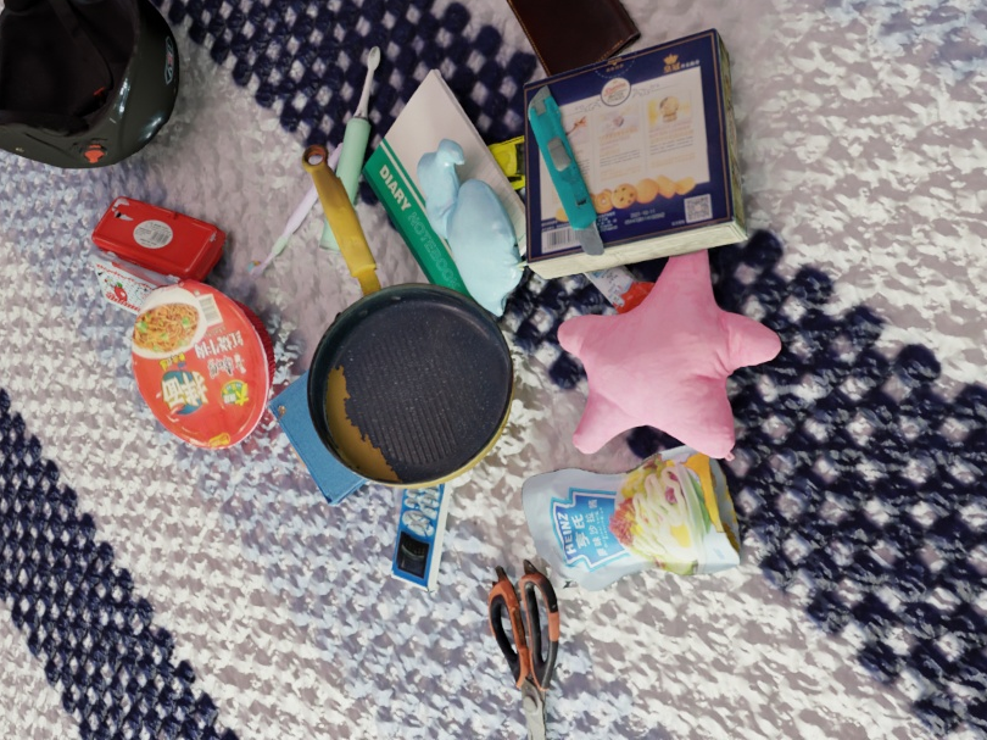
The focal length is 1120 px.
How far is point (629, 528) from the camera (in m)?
0.956
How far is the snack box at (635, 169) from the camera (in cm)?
95.4
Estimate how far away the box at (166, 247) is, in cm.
135.7
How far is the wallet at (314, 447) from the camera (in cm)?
117.5
